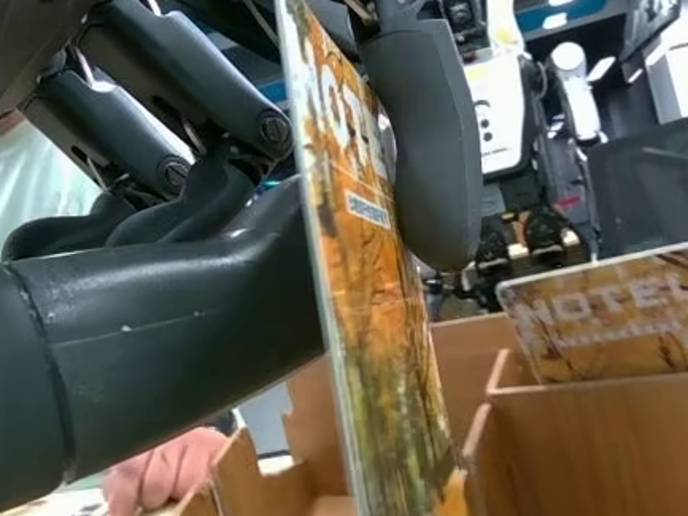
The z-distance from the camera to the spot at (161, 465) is 58 centimeters.
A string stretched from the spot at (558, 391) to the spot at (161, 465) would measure 45 centimeters.
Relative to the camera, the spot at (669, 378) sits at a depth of 20 centimeters.
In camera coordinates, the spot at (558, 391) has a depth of 21 centimeters.
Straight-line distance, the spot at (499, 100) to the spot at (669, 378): 203 centimeters.
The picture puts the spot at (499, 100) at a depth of 212 centimeters.
